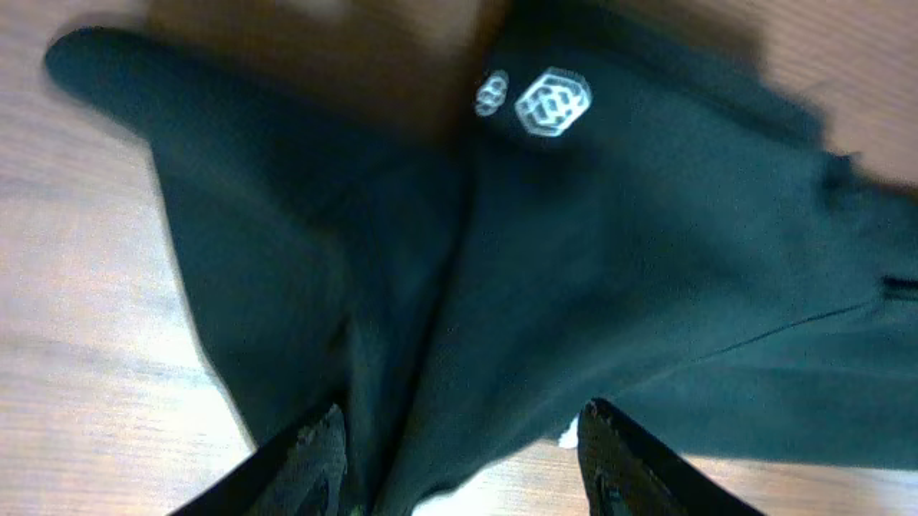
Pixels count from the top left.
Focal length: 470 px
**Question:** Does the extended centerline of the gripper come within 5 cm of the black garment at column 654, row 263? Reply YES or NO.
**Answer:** NO

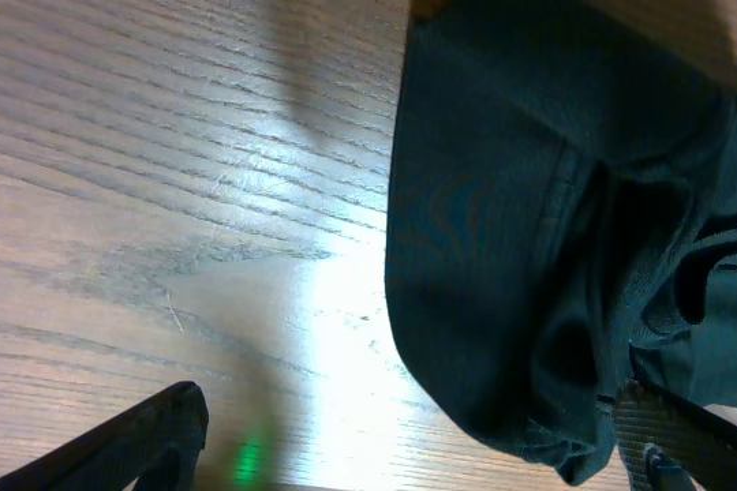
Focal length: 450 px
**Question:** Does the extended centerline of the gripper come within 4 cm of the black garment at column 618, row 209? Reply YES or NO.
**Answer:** NO

